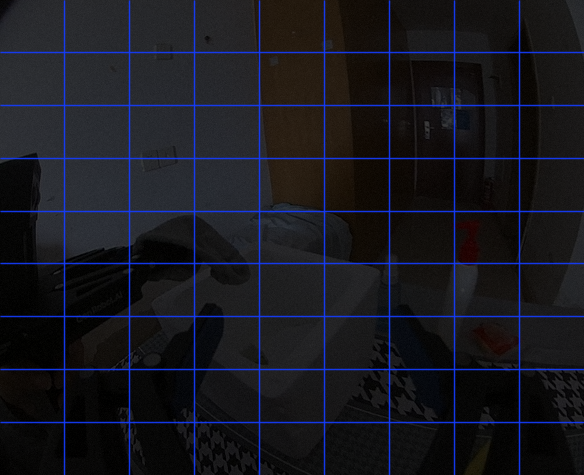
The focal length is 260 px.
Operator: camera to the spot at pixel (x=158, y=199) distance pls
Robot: Approx. 104cm
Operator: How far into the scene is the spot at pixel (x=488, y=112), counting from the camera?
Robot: Approx. 234cm
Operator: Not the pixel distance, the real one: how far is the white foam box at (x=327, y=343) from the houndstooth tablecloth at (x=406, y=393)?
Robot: Approx. 19cm
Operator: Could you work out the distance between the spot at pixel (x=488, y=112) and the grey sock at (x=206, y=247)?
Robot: Approx. 381cm
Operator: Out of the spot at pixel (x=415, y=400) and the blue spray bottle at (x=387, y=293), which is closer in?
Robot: The spot at pixel (x=415, y=400)
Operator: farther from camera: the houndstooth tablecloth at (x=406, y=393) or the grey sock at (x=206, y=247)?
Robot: The houndstooth tablecloth
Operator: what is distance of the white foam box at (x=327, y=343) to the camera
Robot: Approx. 17cm
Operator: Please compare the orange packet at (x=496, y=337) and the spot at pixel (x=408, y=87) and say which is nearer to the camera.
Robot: The orange packet at (x=496, y=337)
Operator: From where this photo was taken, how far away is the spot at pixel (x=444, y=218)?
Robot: Approx. 260cm
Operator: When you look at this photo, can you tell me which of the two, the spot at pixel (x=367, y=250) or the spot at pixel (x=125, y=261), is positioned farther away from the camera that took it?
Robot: The spot at pixel (x=367, y=250)
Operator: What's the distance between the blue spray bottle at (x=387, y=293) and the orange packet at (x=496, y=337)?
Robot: Approx. 20cm
